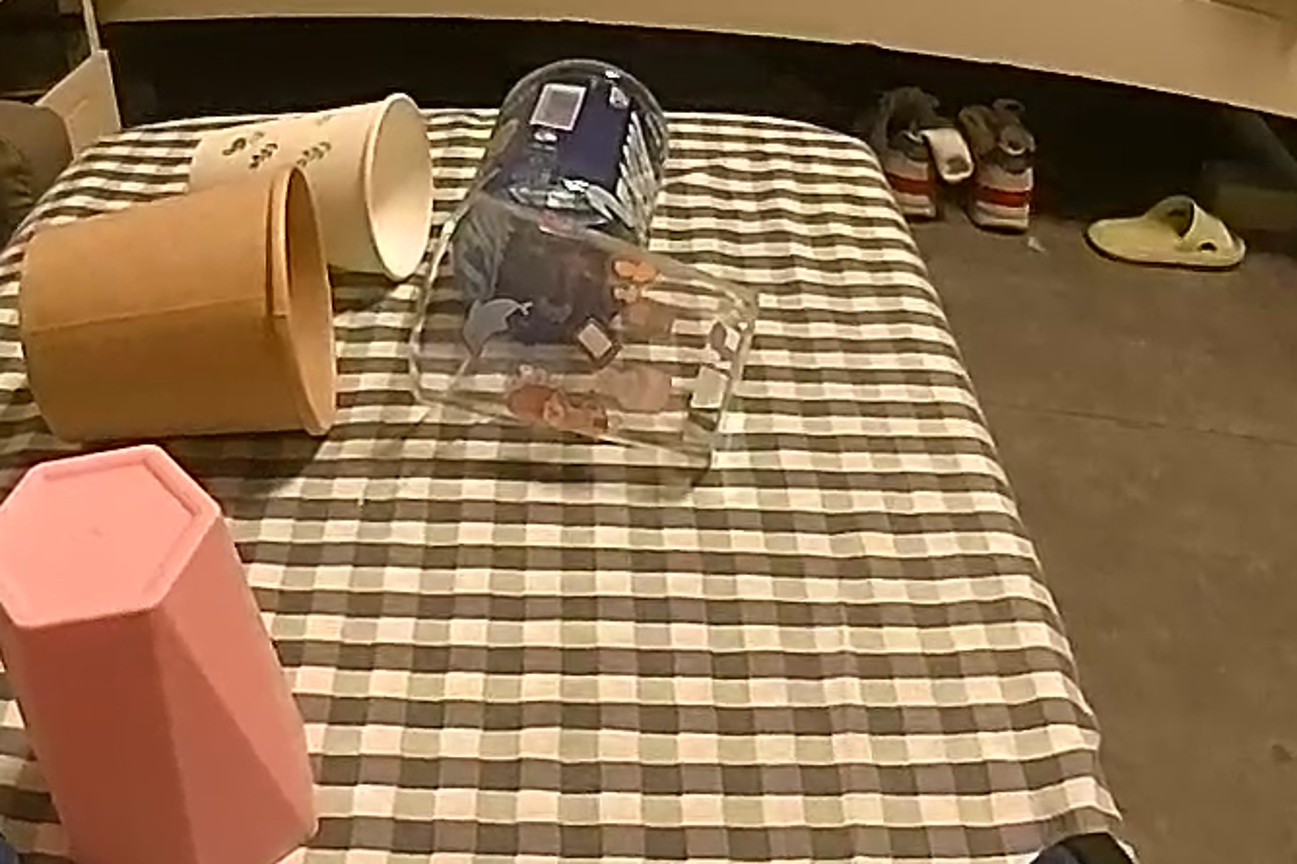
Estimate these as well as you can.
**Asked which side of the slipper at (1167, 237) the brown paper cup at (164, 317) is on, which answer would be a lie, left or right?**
Right

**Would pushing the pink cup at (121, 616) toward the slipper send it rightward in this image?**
Yes

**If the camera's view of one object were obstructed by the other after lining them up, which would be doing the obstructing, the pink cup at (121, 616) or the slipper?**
The pink cup

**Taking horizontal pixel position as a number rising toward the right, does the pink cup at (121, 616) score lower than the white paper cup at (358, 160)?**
Yes

